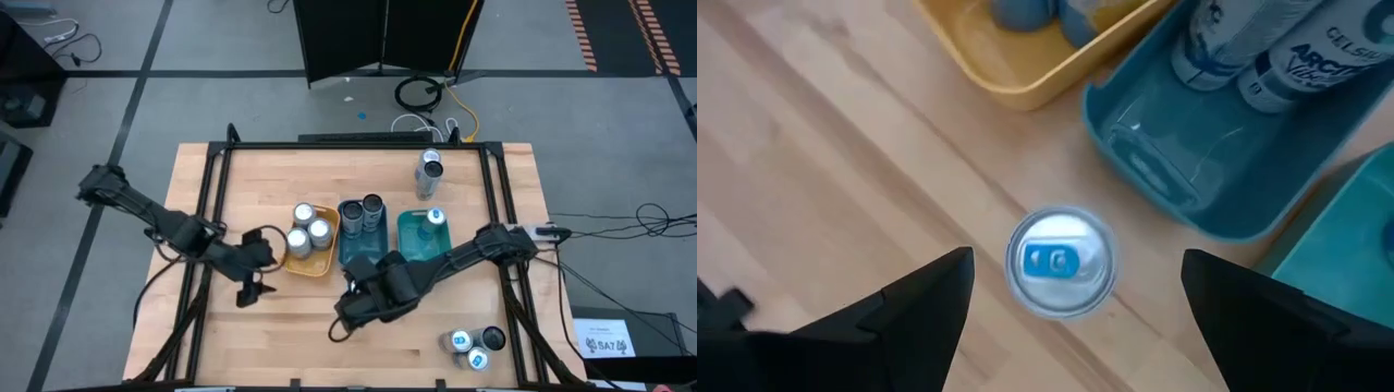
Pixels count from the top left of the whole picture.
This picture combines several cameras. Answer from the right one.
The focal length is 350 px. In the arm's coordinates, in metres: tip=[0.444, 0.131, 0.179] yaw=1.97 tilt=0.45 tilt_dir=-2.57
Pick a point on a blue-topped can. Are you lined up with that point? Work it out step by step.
Blue-topped can: pixel (1060, 261)
Going straight down, the gripper lands at: (1079, 249)
Gap right in the picture ≈ -0.009 m
Gap up in the picture ≈ -0.006 m
Picture right, in the arm's axes = (cos(yaw), sin(yaw)) = (cos(1.97), sin(1.97)) = (-0.389, 0.921)
Picture up, in the arm's axes = (-sin(yaw), cos(yaw)) = (-0.921, -0.389)
Move = gap right × picture right + gap up × picture up = -0.009 × (-0.389, 0.921) + (-0.006) × (-0.921, -0.389) = (0.009, -0.006) m
Goal = tip + move = (0.444, 0.131) + (0.009, -0.006) = (0.453, 0.125) m
Length of the move = √(0.009² + (-0.006)²) = 0.011 m
Lined up (within 0.02 m)? 0.011 < 0.02, so yes
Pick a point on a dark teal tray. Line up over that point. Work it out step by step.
Dark teal tray: pixel (1209, 163)
Going straight down, the gripper lands at: (1079, 249)
Gap right in the picture ≈ 0.109 m
Gap up in the picture ≈ 0.062 m
Picture right, in the arm's axes = (cos(yaw), sin(yaw)) = (cos(1.97), sin(1.97)) = (-0.389, 0.921)
Picture up, in the arm's axes = (-sin(yaw), cos(yaw)) = (-0.921, -0.389)
Move = gap right × picture right + gap up × picture up = 0.109 × (-0.389, 0.921) + 0.062 × (-0.921, -0.389) = (-0.100, 0.076) m
Goal = tip + move = (0.444, 0.131) + (-0.100, 0.076) = (0.344, 0.207) m
Length of the move = √((-0.100)² + 0.076²) = 0.126 m
Lined up already (within 0.02 m)? 0.126 ≥ 0.02, so no
